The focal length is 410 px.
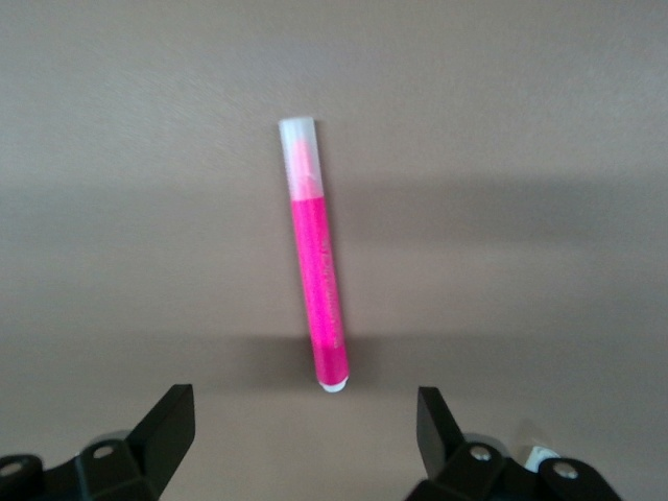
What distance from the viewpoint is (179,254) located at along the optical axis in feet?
0.66

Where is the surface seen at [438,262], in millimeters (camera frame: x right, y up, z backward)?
(49, -5, -194)

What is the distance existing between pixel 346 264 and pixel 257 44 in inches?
4.22

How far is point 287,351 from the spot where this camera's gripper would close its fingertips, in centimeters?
4.9

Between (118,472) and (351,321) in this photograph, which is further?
(351,321)

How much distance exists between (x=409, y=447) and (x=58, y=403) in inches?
7.78

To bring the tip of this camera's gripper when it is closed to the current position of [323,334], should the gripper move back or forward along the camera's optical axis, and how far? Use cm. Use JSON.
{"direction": "forward", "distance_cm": 3.0}

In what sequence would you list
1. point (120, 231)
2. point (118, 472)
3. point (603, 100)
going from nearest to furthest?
point (118, 472), point (603, 100), point (120, 231)

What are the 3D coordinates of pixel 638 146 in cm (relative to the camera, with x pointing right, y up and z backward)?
(13.3, 4.7, -17.7)

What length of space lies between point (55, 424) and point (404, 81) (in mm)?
263

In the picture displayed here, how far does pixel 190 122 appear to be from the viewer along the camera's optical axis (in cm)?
18.6

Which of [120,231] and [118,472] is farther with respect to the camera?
[120,231]

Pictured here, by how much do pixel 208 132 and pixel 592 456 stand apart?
25.7cm

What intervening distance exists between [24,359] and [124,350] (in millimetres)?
59

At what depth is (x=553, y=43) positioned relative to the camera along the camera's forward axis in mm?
169

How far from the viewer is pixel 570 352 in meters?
0.20

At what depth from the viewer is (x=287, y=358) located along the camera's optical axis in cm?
21.0

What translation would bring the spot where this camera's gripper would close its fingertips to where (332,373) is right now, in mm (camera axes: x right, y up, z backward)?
(9, 1, -34)

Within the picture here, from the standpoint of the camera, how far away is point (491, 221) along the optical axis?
18.8 cm

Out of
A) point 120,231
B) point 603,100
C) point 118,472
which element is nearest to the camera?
point 118,472

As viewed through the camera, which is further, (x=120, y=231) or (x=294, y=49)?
(x=120, y=231)

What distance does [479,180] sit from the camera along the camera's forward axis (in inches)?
7.25

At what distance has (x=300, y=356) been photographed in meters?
0.21

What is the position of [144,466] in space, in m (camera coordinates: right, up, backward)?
(-0.054, -0.060, -0.113)

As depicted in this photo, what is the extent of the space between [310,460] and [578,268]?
0.565 ft

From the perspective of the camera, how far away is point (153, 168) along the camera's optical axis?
19.2 cm

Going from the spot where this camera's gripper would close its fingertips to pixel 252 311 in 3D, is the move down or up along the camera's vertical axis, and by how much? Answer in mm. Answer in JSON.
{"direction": "up", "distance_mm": 30}
